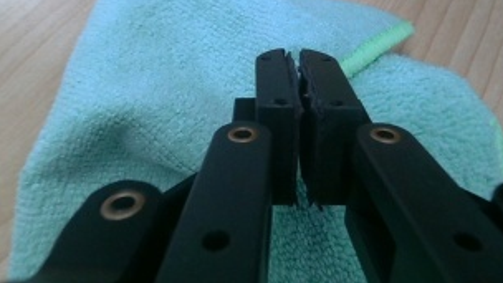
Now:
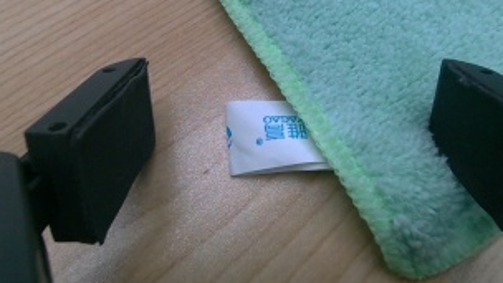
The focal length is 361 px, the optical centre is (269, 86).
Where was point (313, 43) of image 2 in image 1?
moved
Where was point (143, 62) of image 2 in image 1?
on the gripper
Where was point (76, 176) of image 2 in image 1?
on the gripper
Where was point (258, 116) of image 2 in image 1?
out of view
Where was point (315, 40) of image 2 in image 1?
moved
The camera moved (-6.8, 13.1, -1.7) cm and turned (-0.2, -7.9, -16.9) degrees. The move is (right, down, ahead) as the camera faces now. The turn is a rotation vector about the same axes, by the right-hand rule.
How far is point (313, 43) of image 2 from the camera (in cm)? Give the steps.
In image 1: it moved, so can't triangulate
Depth by eye ≈ 10.4 cm
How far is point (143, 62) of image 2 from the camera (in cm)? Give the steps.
In image 1: it moves with the camera, so can't triangulate
Depth by eye ≈ 8.8 cm
